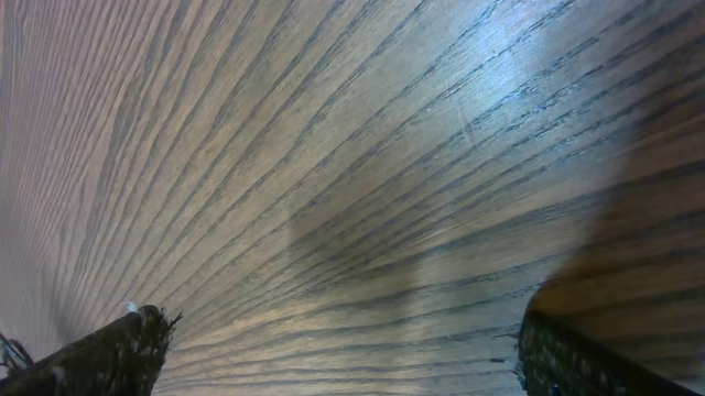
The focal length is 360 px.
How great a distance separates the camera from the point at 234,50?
0.399 feet

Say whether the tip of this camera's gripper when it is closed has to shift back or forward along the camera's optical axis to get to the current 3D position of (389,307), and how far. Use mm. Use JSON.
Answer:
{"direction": "forward", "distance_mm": 26}

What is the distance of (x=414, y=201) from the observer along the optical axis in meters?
0.10

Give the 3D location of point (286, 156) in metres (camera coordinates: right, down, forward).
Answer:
(-0.022, -0.014, 0.124)

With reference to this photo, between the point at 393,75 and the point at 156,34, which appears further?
the point at 156,34

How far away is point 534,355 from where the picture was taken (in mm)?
89

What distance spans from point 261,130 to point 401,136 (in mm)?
54

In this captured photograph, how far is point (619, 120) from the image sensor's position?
0.07 meters

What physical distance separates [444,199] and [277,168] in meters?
0.06

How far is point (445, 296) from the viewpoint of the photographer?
0.11m

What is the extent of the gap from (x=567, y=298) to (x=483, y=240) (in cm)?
2.4

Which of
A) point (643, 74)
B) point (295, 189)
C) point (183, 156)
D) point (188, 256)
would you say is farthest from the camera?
point (188, 256)

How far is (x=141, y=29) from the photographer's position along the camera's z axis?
145 millimetres

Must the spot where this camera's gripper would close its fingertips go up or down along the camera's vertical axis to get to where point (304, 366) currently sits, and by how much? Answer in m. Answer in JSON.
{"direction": "down", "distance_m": 0.041}

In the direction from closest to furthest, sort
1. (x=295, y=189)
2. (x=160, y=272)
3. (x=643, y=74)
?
(x=643, y=74) → (x=295, y=189) → (x=160, y=272)

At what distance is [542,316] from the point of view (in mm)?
89

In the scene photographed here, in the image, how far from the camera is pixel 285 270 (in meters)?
0.14

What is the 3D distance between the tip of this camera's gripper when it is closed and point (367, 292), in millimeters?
30

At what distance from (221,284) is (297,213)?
2.77 inches

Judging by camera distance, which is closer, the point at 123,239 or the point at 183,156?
the point at 183,156

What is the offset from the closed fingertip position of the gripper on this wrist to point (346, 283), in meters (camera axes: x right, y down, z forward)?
(-0.001, -0.004, 0.033)

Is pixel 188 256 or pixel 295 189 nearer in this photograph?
pixel 295 189

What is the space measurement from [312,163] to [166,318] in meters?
0.17

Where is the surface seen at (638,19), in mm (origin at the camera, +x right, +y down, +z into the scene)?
(54, -33, 66)

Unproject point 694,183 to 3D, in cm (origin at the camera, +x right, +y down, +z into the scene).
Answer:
(6.8, -0.3, 6.9)

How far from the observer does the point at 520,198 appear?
0.287 ft
